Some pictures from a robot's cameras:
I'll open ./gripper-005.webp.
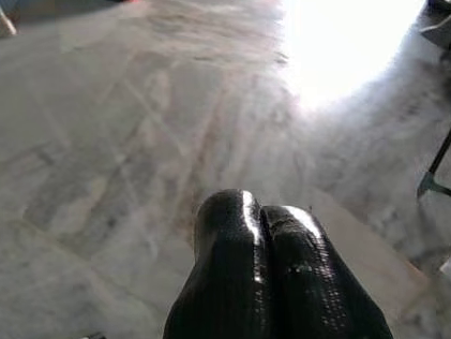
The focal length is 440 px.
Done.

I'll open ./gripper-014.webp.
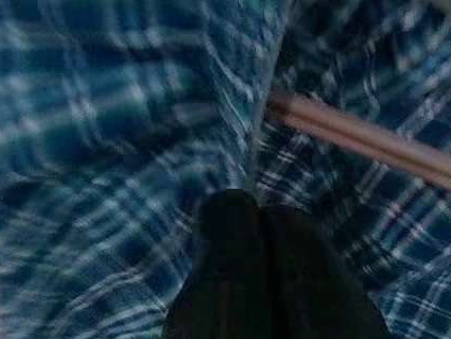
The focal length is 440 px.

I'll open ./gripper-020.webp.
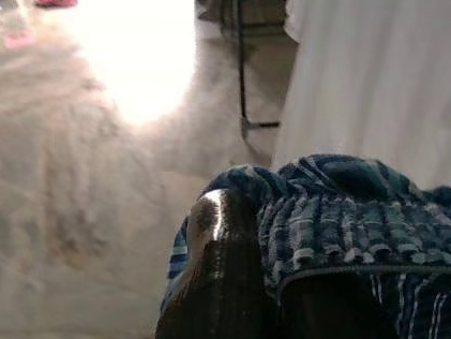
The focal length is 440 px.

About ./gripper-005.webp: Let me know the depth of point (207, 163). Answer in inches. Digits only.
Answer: 43.4
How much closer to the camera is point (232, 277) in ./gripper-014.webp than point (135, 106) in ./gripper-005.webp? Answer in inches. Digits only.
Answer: 45.6
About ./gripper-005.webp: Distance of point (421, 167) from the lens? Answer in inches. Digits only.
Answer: 47.7
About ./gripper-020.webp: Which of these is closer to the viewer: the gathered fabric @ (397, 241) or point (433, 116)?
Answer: gathered fabric @ (397, 241)
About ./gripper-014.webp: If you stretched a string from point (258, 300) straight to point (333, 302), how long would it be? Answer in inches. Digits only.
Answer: 0.4
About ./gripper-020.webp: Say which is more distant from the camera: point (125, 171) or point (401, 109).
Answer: point (125, 171)
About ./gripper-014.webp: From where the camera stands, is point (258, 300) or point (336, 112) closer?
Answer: point (258, 300)
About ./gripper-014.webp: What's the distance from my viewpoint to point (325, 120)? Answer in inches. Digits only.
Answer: 4.4
